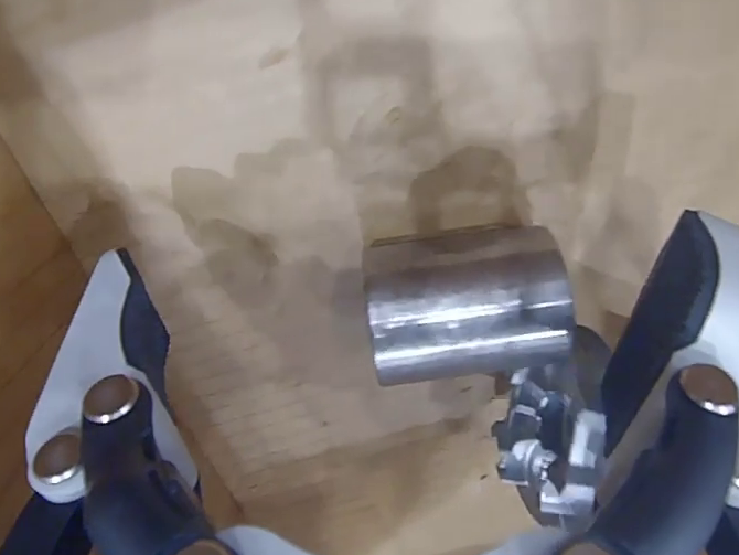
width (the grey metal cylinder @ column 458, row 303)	2.0 inches.
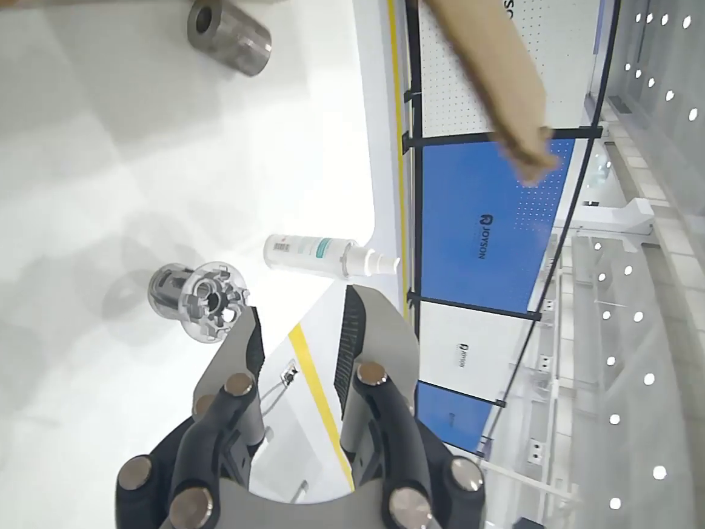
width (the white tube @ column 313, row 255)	1.4 inches.
